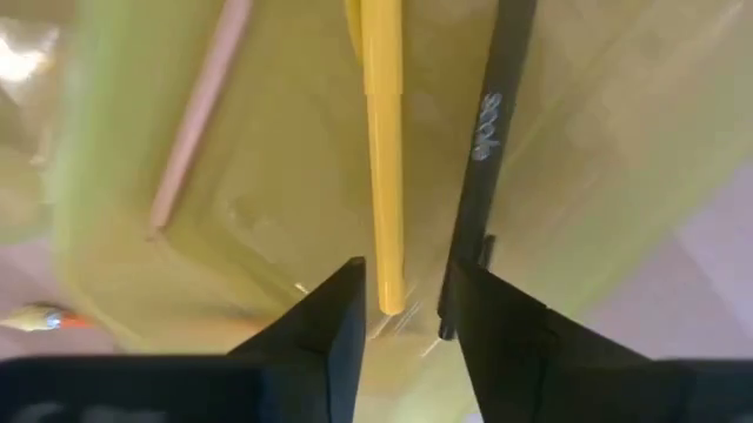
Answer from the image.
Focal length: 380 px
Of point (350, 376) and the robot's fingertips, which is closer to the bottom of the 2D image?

Point (350, 376) is closer to the bottom edge than the robot's fingertips.

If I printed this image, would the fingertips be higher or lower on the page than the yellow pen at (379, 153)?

In the image, the fingertips appear lower than the yellow pen at (379, 153).

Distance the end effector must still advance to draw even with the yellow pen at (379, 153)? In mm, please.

That'd be 15 millimetres.

